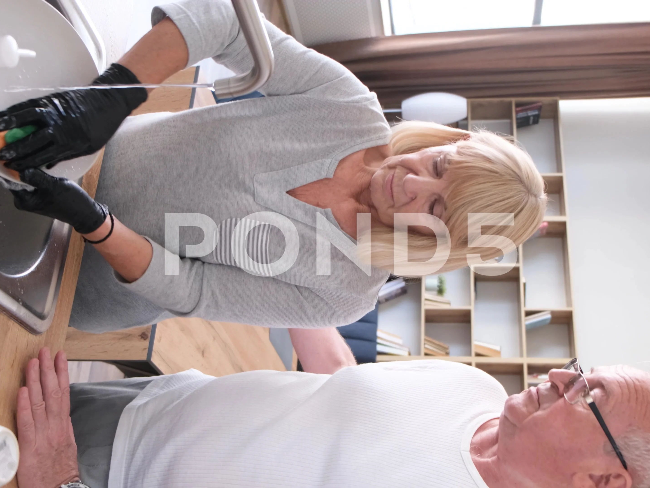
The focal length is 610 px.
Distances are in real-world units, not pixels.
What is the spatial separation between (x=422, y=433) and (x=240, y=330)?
3.04 feet

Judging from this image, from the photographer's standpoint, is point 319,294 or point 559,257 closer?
point 319,294

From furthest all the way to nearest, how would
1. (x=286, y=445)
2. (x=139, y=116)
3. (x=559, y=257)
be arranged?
(x=559, y=257)
(x=139, y=116)
(x=286, y=445)

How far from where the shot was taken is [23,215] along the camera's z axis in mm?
889

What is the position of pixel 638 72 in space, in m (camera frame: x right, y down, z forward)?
(1.74, -0.95, 3.35)

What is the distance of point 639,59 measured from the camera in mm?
3323

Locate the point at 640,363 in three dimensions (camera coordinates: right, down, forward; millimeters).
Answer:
(578, 218, 1102)

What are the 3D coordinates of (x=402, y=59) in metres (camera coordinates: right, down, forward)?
(0.45, -1.06, 3.52)

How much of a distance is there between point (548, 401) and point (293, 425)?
0.45 metres

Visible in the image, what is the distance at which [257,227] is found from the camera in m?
1.09

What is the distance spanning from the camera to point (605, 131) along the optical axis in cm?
356

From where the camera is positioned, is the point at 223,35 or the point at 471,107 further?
the point at 471,107

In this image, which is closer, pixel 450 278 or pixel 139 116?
pixel 139 116

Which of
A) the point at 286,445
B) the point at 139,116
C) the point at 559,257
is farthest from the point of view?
the point at 559,257

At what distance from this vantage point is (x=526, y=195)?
1172mm

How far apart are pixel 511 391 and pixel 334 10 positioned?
231 cm

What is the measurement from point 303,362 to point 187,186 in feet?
1.72

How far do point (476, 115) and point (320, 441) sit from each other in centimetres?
308

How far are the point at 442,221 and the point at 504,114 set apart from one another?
2806 mm

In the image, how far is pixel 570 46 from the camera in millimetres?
3341

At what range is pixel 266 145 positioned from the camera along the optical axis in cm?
109

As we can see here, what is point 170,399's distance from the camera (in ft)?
3.46

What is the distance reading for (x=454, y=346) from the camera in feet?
11.1
